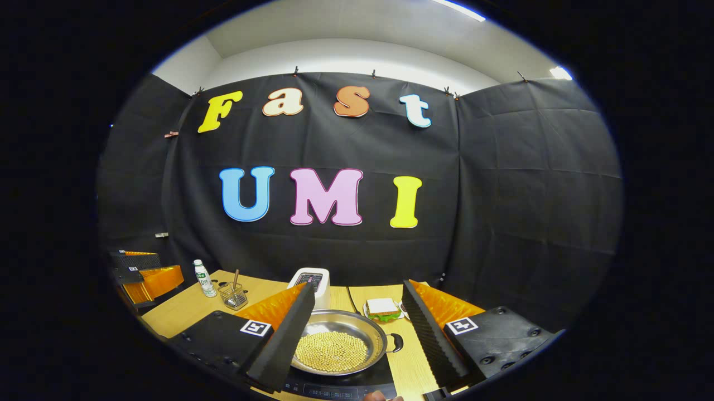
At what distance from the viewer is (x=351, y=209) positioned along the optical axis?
933mm

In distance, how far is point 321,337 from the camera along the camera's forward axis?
0.365m

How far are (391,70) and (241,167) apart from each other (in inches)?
52.02

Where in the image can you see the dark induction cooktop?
(340,384)

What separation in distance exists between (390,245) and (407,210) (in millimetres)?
241

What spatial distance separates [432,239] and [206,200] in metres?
1.357

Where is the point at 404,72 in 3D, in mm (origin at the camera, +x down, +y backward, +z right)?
(-1204, -1015, 378)

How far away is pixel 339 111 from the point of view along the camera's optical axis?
3.029 ft

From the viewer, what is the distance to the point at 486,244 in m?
0.815

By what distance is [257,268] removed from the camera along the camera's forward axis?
85.1 centimetres

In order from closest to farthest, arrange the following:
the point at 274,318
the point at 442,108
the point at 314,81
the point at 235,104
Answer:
1. the point at 274,318
2. the point at 235,104
3. the point at 314,81
4. the point at 442,108

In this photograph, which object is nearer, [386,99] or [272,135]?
[272,135]

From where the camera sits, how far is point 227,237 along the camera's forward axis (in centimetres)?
79.8

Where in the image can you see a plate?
(365,313)

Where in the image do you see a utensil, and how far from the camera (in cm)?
[233,294], 49.7 cm

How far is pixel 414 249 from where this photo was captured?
99.2 centimetres

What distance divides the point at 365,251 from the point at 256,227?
60.7 centimetres

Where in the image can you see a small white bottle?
(204, 278)

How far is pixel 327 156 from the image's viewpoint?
91.0cm

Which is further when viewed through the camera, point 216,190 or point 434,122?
point 434,122

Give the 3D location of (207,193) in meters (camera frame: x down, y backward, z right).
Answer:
(-0.074, -0.748, -0.831)
